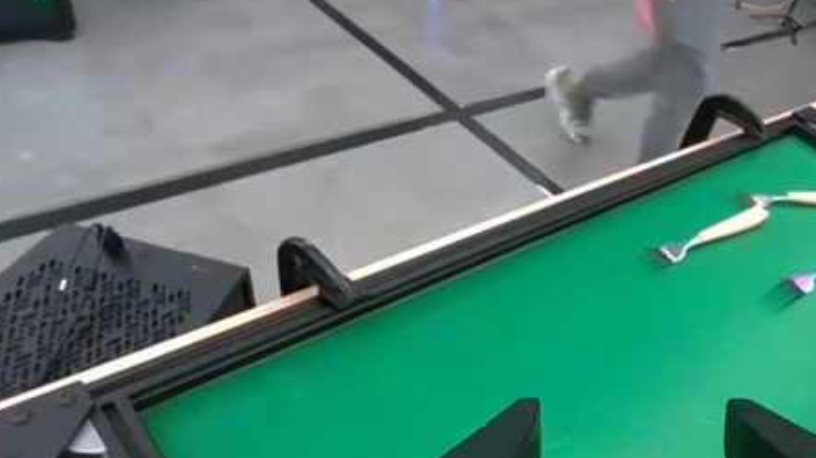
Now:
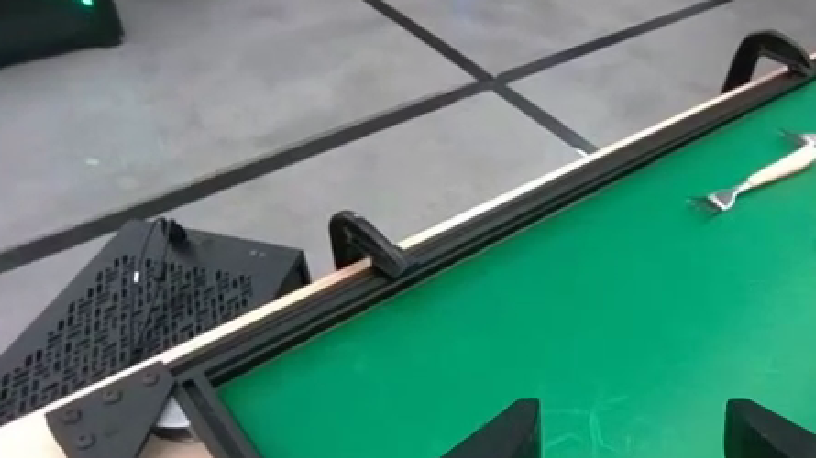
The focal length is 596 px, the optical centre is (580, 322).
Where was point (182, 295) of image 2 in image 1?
[112, 306]
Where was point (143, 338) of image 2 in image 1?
[64, 349]
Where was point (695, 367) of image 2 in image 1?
[637, 416]
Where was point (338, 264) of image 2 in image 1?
[284, 290]
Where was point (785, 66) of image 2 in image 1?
[740, 129]
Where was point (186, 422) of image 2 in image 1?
[101, 447]
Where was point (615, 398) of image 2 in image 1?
[555, 443]
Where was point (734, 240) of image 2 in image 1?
[682, 293]
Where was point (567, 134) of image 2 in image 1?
[531, 172]
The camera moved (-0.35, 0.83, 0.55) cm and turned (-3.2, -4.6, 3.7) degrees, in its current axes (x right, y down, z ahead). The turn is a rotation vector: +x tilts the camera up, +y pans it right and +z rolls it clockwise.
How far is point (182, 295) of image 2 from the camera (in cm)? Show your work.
Same point in image 1: (112, 306)
Lens distortion: small
With the camera's turn undone = (112, 306) rotated by (3.2, 4.6, -3.7) degrees = (183, 302)
Disparity in y = 302 - 295 = 7 px, too small to triangulate
Estimated depth ≈ 75.8 cm
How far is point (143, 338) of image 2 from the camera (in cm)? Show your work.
Same point in image 1: (64, 349)
Lens distortion: small
With the camera's turn undone = (64, 349) rotated by (3.2, 4.6, -3.7) degrees = (145, 345)
Disparity in y = 345 - 338 = 7 px, too small to triangulate
Estimated depth ≈ 70.6 cm
